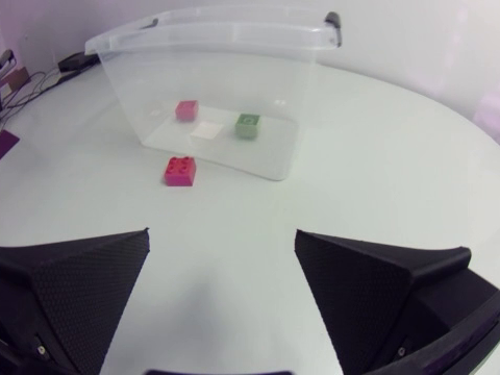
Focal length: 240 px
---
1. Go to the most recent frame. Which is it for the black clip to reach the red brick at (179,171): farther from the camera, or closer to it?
farther
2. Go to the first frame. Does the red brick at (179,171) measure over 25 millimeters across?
yes
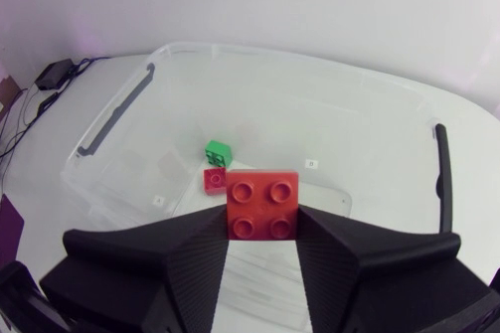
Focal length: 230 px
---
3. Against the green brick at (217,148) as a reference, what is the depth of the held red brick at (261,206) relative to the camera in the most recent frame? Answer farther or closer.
closer
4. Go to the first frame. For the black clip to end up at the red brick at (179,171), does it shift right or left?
left
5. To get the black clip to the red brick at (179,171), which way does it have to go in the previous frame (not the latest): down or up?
down
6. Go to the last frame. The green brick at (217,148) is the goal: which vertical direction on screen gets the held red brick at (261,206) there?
up
